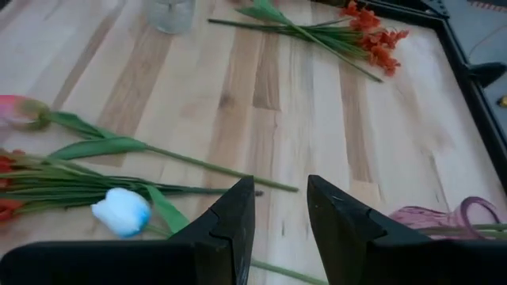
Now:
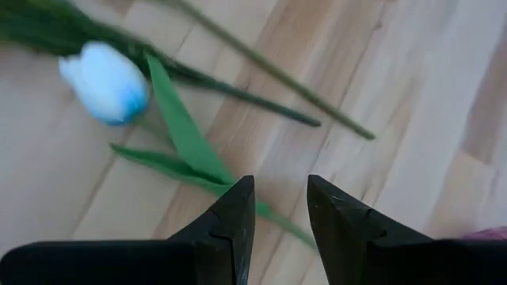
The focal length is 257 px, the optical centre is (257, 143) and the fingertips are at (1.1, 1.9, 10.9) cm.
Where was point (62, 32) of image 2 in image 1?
[87, 189]
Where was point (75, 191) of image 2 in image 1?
out of view
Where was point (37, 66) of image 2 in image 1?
[67, 217]
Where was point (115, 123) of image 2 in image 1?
[131, 234]
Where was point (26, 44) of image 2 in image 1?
[59, 206]
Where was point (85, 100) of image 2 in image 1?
[113, 223]
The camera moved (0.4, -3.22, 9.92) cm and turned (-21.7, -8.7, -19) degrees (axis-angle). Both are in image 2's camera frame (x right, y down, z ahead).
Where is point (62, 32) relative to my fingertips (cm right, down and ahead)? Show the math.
Same point in image 1: (87, 189)
Lens distortion: small
Corrected for the turn = (87, 189) rotated by (21.7, 8.7, 19) degrees = (143, 42)
Disparity in x = 143 − 62 = 81 px
Pixels from centre = 143 − 257 = -114 px
Depth = (focal length × move right − pixels from centre × move ahead) / disparity = (257 × 0.4 − (-114) × 9.92) / 81 = (102.8 − (-1130.88)) / 81 = 1233.68 / 81 = 15.2 cm
Right of the camera ≈ -11.7 cm
Down from the camera ≈ -6.7 cm
Offset = (right, down, depth) − fingertips = (-11.7, -6.7, 15.2) − (1.1, 1.9, 10.9) = (-12.8, -8.6, 4.3) cm
Would the fingertips close on that exact spot? no
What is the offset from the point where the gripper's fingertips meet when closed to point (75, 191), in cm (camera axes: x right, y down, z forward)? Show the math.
Same point in image 1: out of view, so can't triangulate
Depth by eye ≈ 16.1 cm
Right of the camera ≈ -11.6 cm
Down from the camera ≈ 3.0 cm
Offset = (right, down, depth) − fingertips = (-11.6, 3.0, 16.1) − (1.1, 1.9, 10.9) = (-12.7, 1.1, 5.2) cm
Would the fingertips close on that exact spot? no
